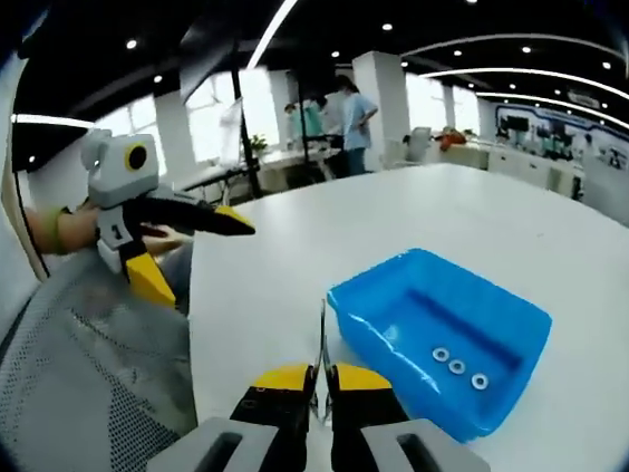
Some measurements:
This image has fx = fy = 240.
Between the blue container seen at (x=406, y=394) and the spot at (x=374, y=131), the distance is 3.977 m.
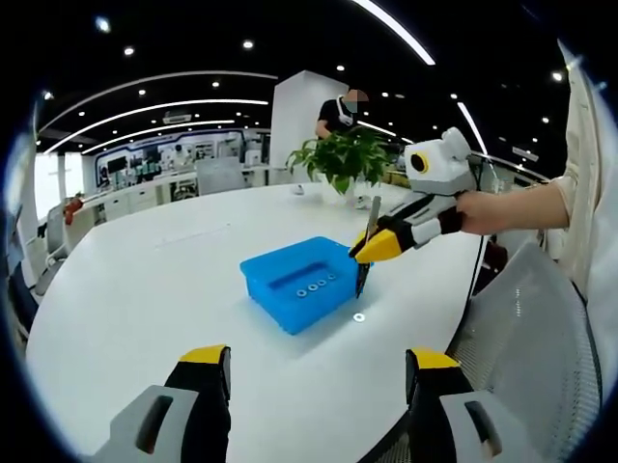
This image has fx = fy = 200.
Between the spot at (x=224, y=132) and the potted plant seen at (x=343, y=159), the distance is 4.933 m.
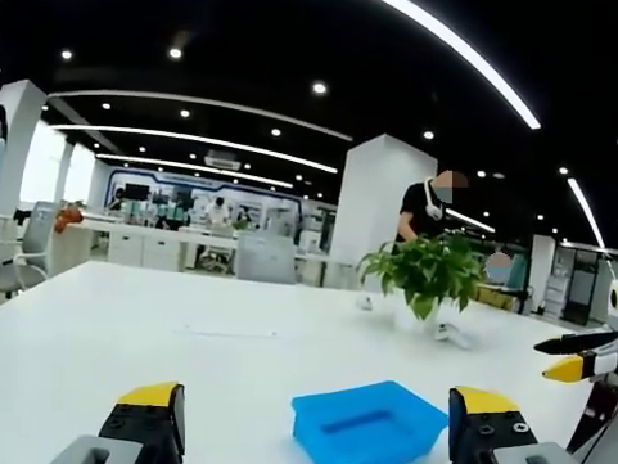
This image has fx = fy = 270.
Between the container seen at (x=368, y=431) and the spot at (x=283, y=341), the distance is 0.315 m.
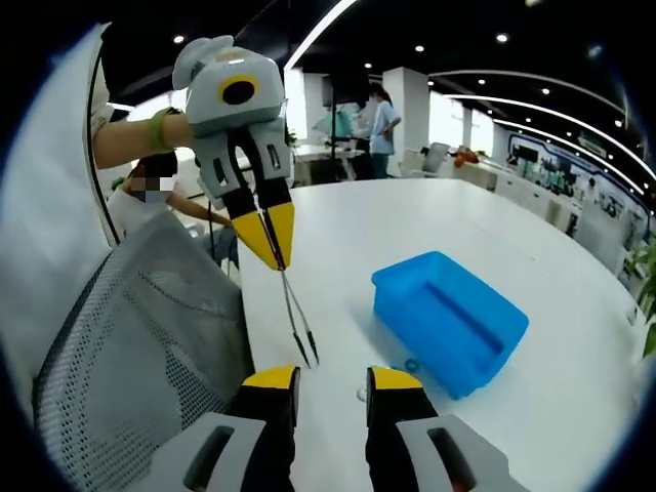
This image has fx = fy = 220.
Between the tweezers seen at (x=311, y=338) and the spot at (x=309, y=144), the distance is 4.167 m.
